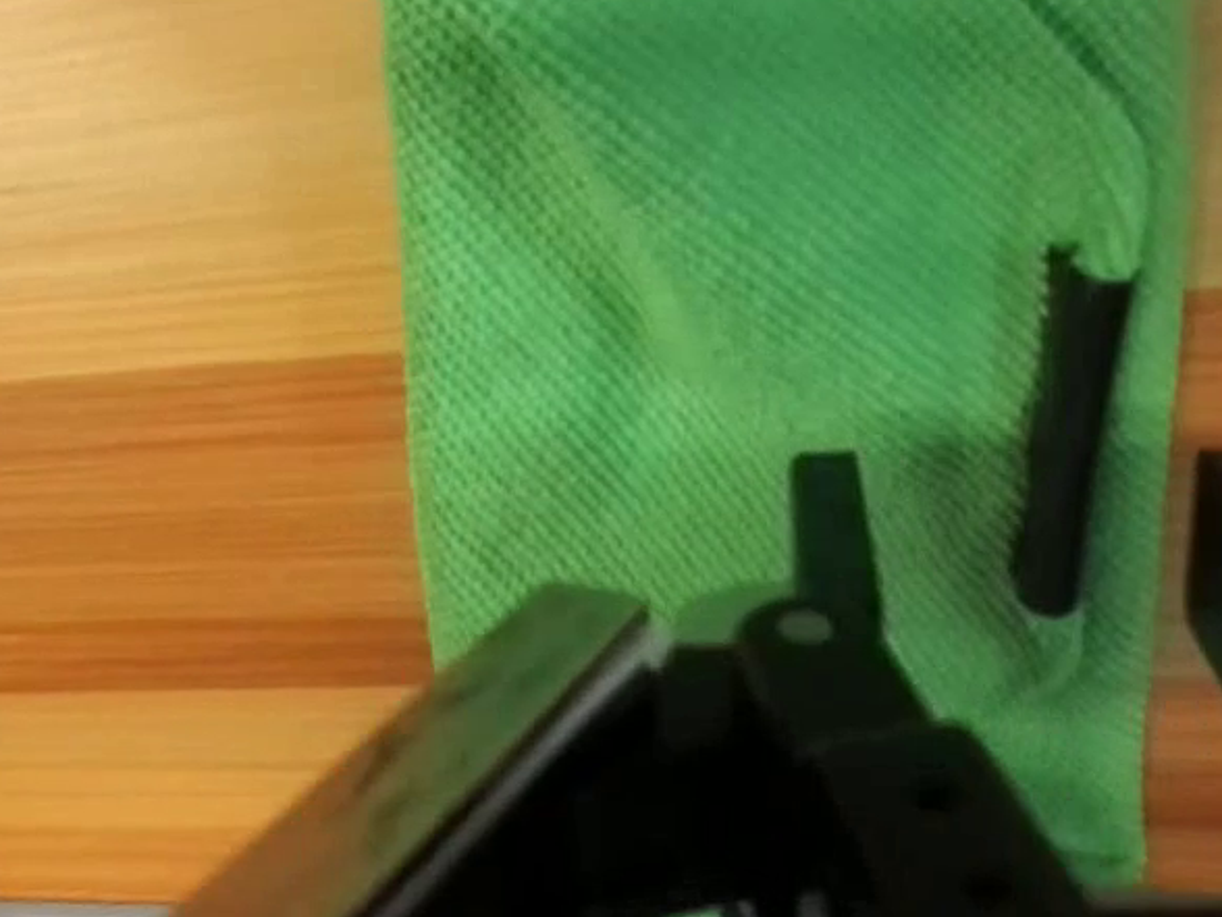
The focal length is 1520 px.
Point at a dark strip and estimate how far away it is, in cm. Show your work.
Pixel: (1071, 435)
Endpoints: (1047, 616), (1090, 274)
Size in pixels = sqrt((1090 - 1047)**2 + (616 - 274)**2) = 345 px
Physical size ~ 4.6 cm
Distance = focal length * physical size / size in pixels = 1520 * 4.6 / 345 = 20.3 cm
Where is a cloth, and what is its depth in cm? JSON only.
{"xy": [697, 115], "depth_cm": 18.2}
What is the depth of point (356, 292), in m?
0.228
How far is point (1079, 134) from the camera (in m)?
0.181
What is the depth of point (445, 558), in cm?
21.6
